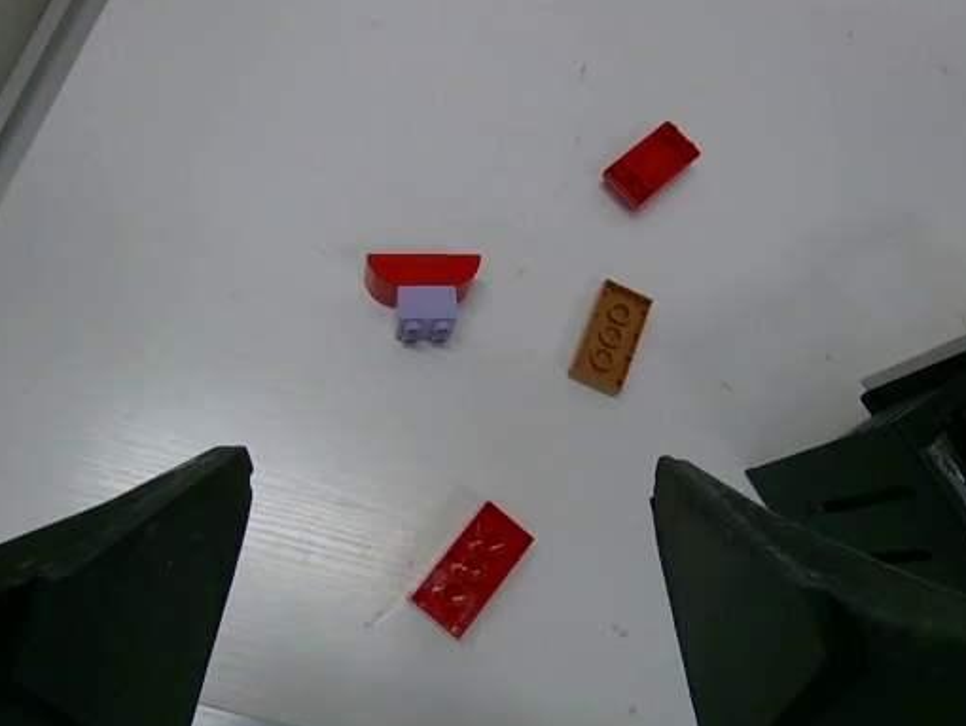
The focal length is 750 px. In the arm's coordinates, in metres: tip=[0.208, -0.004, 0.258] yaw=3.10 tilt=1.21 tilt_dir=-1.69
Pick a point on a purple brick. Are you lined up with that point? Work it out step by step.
Purple brick: at (425, 311)
Spot straight below the gripper: (369, 567)
Gap right in the picture ≈ 0.020 m
Gap up in the picture ≈ 0.130 m
Picture right, in the arm's axes = (cos(yaw), sin(yaw)) = (cos(3.10), sin(3.10)) = (-0.999, 0.042)
Picture up, in the arm's axes = (-sin(yaw), cos(yaw)) = (-0.042, -0.999)
Move = gap right · picture right + gap up · picture up = 0.020 · (-0.999, 0.042) + 0.130 · (-0.042, -0.999) = (-0.025, -0.129) m
New position = tip + move = (0.208, -0.004) + (-0.025, -0.129) = (0.183, -0.133) m
Distance to move = √((-0.025)² + (-0.129)²) = 0.131 m
Lined up (within 0.02 m)? 0.131 ≥ 0.02, so no
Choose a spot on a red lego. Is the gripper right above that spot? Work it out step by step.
Red lego: at (463, 582)
Spot straight below the gripper: (369, 567)
Gap right in the picture ≈ 0.045 m
Gap up in the picture ≈ -0.008 m
Picture right, in the arm's axes = (cos(yaw), sin(yaw)) = (cos(3.10), sin(3.10)) = (-0.999, 0.042)
Picture up, in the arm's axes = (-sin(yaw), cos(yaw)) = (-0.042, -0.999)
Move = gap right · picture right + gap up · picture up = 0.045 · (-0.999, 0.042) + (-0.008) · (-0.042, -0.999) = (-0.045, 0.010) m
New position = tip + move = (0.208, -0.004) + (-0.045, 0.010) = (0.163, 0.006) m
Distance to move = √((-0.045)² + 0.010²) = 0.046 m
Lined up (within 0.02 m)? 0.046 ≥ 0.02, so no
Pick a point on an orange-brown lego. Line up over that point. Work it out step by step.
Orange-brown lego: at (601, 364)
Spot straight below the gripper: (369, 567)
Gap right in the picture ≈ 0.125 m
Gap up in the picture ≈ 0.116 m
Picture right, in the arm's axes = (cos(yaw), sin(yaw)) = (cos(3.10), sin(3.10)) = (-0.999, 0.042)
Picture up, in the arm's axes = (-sin(yaw), cos(yaw)) = (-0.042, -0.999)
Move = gap right · picture right + gap up · picture up = 0.125 · (-0.999, 0.042) + 0.116 · (-0.042, -0.999) = (-0.130, -0.111) m
New position = tip + move = (0.208, -0.004) + (-0.130, -0.111) = (0.078, -0.115) m
Distance to move = √((-0.130)² + (-0.111)²) = 0.171 m
Lined up before the move (within 0.02 m)? 0.171 ≥ 0.02, so no
